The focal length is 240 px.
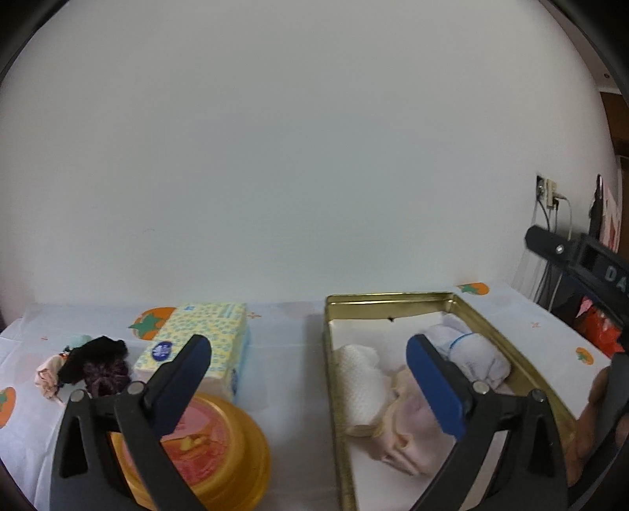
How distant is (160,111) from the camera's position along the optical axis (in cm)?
24.8

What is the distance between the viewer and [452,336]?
23.2 centimetres

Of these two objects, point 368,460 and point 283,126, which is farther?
point 283,126

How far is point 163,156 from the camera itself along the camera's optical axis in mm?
279

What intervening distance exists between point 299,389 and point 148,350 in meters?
0.154

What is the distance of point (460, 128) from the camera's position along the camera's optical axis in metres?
0.318

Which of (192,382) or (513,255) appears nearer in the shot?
(192,382)

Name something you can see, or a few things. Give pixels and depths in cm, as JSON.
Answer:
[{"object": "gold tin", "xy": [393, 301], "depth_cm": 32.0}, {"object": "counter", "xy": [287, 354], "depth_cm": 27.3}]

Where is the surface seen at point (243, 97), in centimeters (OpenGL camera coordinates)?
(-8.8, 23.2, -26.4)

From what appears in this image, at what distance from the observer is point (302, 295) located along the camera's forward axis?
1.299ft

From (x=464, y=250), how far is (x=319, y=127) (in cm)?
36.5

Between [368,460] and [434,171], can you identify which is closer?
[368,460]

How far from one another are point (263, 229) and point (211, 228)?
0.078 meters

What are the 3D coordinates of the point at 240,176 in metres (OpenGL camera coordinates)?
(-0.094, 0.126, -0.311)

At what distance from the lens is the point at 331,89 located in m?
0.274

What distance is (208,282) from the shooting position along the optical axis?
0.365 m

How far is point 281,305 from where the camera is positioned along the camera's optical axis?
383 millimetres

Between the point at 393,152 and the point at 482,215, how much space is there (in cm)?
24.8
